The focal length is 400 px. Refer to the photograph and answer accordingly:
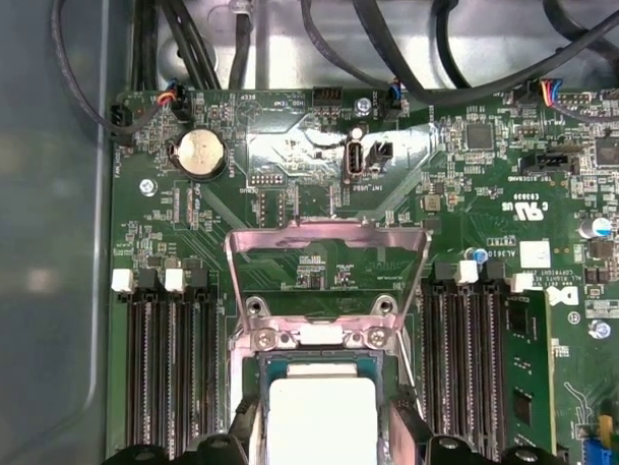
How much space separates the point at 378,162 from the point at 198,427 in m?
0.138

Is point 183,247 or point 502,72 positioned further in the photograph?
point 502,72

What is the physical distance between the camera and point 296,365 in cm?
16.5

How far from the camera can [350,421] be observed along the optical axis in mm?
161

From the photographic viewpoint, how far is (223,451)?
0.102 m

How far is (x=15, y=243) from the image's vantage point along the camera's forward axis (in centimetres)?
11.9

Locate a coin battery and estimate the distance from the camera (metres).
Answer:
(200,154), 0.173 metres

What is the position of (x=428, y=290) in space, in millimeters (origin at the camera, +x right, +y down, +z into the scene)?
(51, 25, 173)

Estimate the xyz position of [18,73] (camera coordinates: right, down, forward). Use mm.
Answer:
(-90, -49, 123)

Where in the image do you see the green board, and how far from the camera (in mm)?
[284, 167], 179 mm

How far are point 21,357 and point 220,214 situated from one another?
0.088 m

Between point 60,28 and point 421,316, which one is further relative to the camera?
point 421,316

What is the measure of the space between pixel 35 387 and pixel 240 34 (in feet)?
0.572

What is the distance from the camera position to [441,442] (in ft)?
0.351

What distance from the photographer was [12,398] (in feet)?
0.381

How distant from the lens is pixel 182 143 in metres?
0.173

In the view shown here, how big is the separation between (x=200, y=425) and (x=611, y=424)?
168mm

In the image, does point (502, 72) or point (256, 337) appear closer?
point (256, 337)

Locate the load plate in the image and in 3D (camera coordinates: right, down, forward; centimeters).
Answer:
[324, 237], at (0.6, 0.2, 17.2)

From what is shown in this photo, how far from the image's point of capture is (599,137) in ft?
0.604
